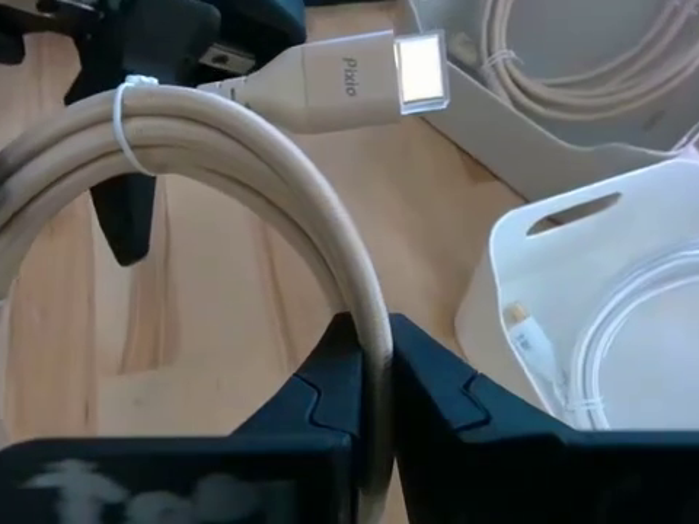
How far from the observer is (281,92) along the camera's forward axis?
0.420 ft

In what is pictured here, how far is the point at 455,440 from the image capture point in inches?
2.47

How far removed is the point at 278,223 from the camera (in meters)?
0.10

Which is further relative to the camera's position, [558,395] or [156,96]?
[558,395]

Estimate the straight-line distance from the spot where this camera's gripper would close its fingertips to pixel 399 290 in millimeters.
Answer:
171

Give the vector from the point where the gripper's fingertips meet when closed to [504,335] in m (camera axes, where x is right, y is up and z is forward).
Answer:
(0.060, -0.014, 0.099)

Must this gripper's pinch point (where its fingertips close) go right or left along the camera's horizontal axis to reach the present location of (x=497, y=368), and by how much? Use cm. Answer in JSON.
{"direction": "right", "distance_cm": 6.3}

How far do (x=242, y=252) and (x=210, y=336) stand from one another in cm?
5.5

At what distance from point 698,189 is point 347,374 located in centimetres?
24.4

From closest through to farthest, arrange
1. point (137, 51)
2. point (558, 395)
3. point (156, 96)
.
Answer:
point (156, 96)
point (137, 51)
point (558, 395)

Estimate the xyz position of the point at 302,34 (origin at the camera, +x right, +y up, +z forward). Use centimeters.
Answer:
(-1.8, 8.7, 17.8)

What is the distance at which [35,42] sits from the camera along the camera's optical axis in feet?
1.15

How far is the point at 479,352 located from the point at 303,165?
179mm

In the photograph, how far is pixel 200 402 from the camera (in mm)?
237

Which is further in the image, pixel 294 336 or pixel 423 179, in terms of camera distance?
pixel 423 179

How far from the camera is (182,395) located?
0.780ft

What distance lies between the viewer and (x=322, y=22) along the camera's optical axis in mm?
391

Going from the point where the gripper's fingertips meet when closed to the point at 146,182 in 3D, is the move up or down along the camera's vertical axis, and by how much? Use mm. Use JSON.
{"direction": "up", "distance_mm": 41}

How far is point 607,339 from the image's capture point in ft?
0.76

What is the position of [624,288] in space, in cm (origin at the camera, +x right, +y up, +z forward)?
(13.2, -1.3, 23.0)

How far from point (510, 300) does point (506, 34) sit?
0.711 feet

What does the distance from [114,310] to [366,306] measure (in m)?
0.21

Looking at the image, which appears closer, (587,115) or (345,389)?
(345,389)

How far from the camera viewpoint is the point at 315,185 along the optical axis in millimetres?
93

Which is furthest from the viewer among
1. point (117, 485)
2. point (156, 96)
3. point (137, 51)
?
point (137, 51)

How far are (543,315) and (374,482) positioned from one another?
0.691ft

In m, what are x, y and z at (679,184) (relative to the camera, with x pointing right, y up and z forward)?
(0.165, 0.039, 0.239)
